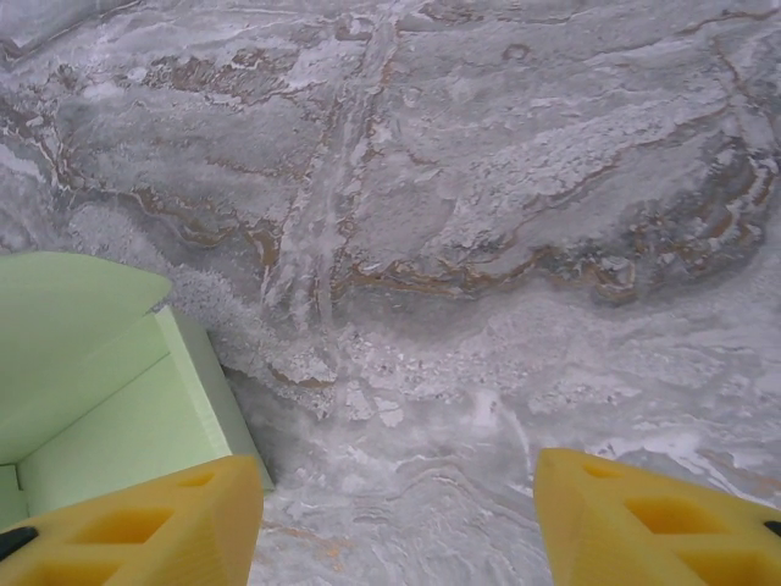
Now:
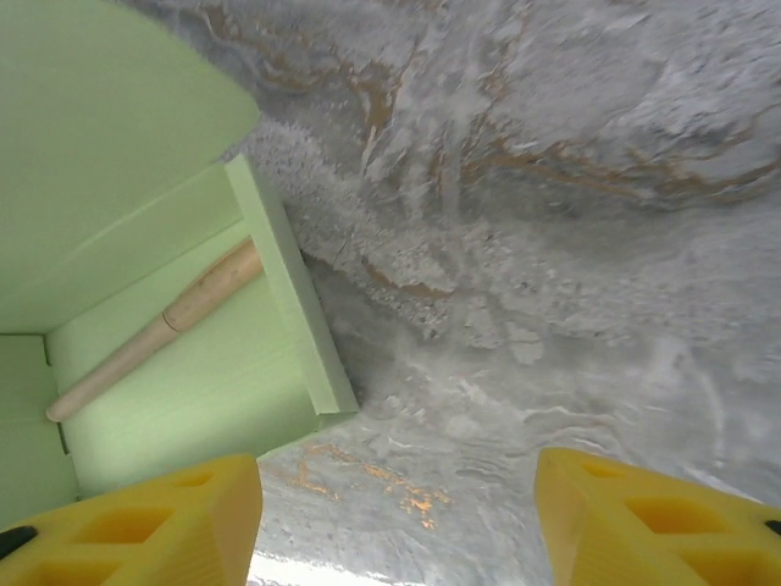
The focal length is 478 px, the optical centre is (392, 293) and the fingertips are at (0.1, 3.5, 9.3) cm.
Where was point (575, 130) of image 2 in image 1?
[404, 252]
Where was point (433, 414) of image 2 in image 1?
[331, 477]
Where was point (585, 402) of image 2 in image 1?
[436, 448]
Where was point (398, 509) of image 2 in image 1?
[314, 560]
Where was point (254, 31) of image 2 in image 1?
[175, 204]
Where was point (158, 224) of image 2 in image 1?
[105, 362]
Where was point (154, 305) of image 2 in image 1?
[105, 427]
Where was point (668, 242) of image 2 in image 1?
[474, 322]
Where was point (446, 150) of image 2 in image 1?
[319, 277]
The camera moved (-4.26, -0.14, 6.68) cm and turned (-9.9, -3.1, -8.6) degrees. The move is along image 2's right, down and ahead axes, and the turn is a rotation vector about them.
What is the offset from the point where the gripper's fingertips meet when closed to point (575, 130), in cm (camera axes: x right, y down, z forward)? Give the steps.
In image 1: (404, 252)
Lens distortion: small
Corrected for the turn = (404, 252) rotated by (9.9, 3.1, 8.6) degrees = (443, 171)
Disparity in x = 443 - 575 = -132 px
Pixels from centre = 443 - 392 = 51 px
Depth = (focal length * move right - pixels from centre * move ahead) / disparity = (478 * (-4.26) - 51 * 6.68) / (-132) = (-2036.28 - 340.68) / (-132) = -2376.96 / (-132) = 18.0 cm
Right of the camera = (x - centre x) * depth / focal length = (575 - 392) * 18.0 / 478 = 6.9 cm
Down from the camera = (y - centre y) * depth / focal length = (130 - 293) * 18.0 / 478 = -6.1 cm
Offset = (right, down, depth) - fingertips = (6.9, -6.1, 18.0) - (0.1, 3.5, 9.3) = (6.8, -9.6, 8.7) cm
Is that point where the fingertips would close? no
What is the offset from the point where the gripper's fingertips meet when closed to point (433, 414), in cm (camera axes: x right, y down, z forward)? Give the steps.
In image 1: (331, 477)
Lens distortion: small
Corrected for the turn = (331, 477) rotated by (9.9, 3.1, 8.6) degrees = (340, 378)
Disparity in x = 340 - 433 = -93 px
Pixels from centre = 340 - 392 = -52 px
Depth = (focal length * move right - pixels from centre * move ahead) / disparity = (478 * (-4.26) - (-52) * 6.68) / (-93) = (-2036.28 - (-347.36)) / (-93) = -1688.92 / (-93) = 18.2 cm
Right of the camera = (x - centre x) * depth / focal length = (433 - 392) * 18.2 / 478 = 1.6 cm
Down from the camera = (y - centre y) * depth / focal length = (414 - 293) * 18.2 / 478 = 4.6 cm
Offset = (right, down, depth) - fingertips = (1.6, 4.6, 18.2) - (0.1, 3.5, 9.3) = (1.5, 1.1, 8.9) cm
Is that point where the fingertips would close? no
